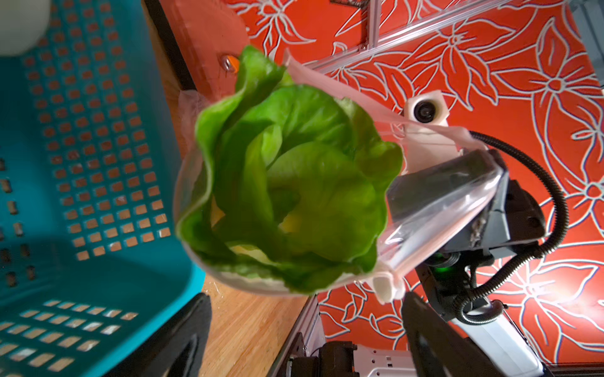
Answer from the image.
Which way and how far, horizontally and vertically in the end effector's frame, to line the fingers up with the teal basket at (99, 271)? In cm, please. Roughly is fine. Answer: Left 16 centimetres, then down 4 centimetres.
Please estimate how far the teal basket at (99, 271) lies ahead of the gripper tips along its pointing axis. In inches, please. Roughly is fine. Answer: 2 inches.
